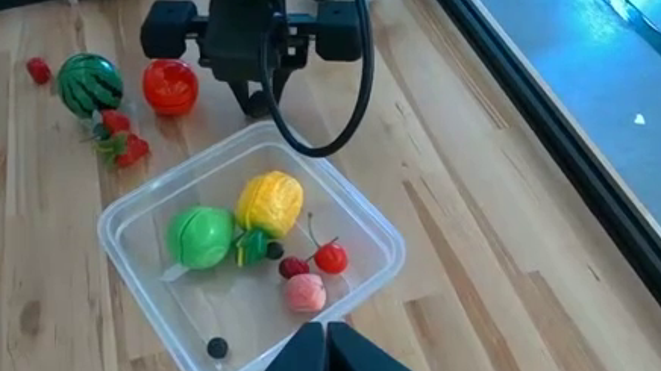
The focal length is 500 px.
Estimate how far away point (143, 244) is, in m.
0.421
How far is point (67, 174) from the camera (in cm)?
46.2
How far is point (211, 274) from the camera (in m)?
0.405
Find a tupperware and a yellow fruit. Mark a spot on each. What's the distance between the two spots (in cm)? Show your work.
Tupperware: at (152, 273), depth ≈ 40.8 cm
Yellow fruit: at (269, 202), depth ≈ 39.1 cm
Offset in the image plane ≈ 11.1 cm
Depth offset = 40.8 − 39.1 = 1.7 cm
Distance = √(offset in the image plane² + depth offset²) = √(11.1² + 1.7²) = 11.2 cm
